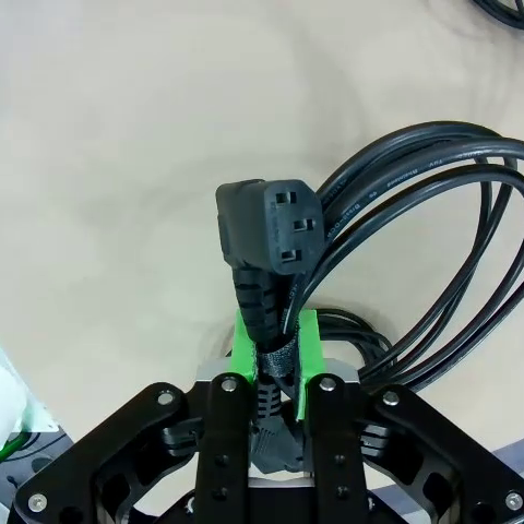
How far does the camera sit from the plug?
A. 1.9 in
B. 3.7 in
B
is the plug thinner than 1.3 in across
A. Yes
B. No
A
